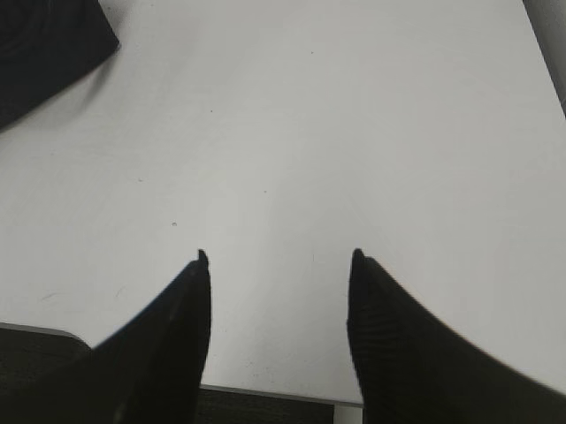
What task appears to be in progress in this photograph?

No specific task can be determined, as the gripper is open with nothing held between its fingers.

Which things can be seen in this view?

The view contains a pale surface with small specks, two dark gripper fingers, a partly visible dark item at the upper left, and dark areas beyond the edges of the surface.

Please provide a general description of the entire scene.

The photograph shows a mostly bare, pale surface viewed from above, with a few small dark specks scattered across it. Two dark gripper fingers extend upward from the bottom edge, and part of a dark, unidentified item enters at the upper left corner. Dark areas are visible beyond the surface along the bottom and at the upper right.

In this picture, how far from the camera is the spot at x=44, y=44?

Its depth is about 40.1 centimeters.

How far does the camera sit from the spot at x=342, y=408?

Estimated at 32.1 centimeters.

